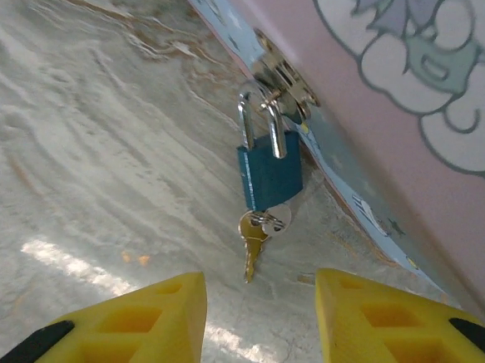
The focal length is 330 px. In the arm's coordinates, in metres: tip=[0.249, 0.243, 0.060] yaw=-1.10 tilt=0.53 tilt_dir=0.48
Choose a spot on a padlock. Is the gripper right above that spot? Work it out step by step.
Padlock: pixel (270, 173)
Where the gripper would land: (261, 256)
Offset right in the image ≈ 0.004 m
Offset up in the image ≈ 0.034 m
Image right, in the arm's axes = (cos(yaw), sin(yaw)) = (cos(-1.10), sin(-1.10)) = (0.454, -0.891)
Image up, in the arm's axes = (-sin(yaw), cos(yaw)) = (0.891, 0.454)
Move = offset right * image right + offset up * image up = 0.004 * (0.454, -0.891) + 0.034 * (0.891, 0.454) = (0.032, 0.012) m
Target = tip + move = (0.249, 0.243) + (0.032, 0.012) = (0.281, 0.255) m
Distance to move = sqrt(0.032^2 + 0.012^2) = 0.034 m
Lined up (within 0.02 m)? 0.034 >= 0.02, so no
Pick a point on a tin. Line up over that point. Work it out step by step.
Tin: pixel (423, 130)
Where the gripper would land: (261, 256)
Offset right in the image ≈ 0.031 m
Offset up in the image ≈ 0.039 m
Image right, in the arm's axes = (cos(yaw), sin(yaw)) = (cos(-1.10), sin(-1.10)) = (0.454, -0.891)
Image up, in the arm's axes = (-sin(yaw), cos(yaw)) = (0.891, 0.454)
Move = offset right * image right + offset up * image up = 0.031 * (0.454, -0.891) + 0.039 * (0.891, 0.454) = (0.049, -0.010) m
Target = tip + move = (0.249, 0.243) + (0.049, -0.010) = (0.298, 0.233) m
Distance to move = sqrt(0.049^2 + (-0.010)^2) = 0.050 m
Lined up already (within 0.02 m)? 0.050 >= 0.02, so no
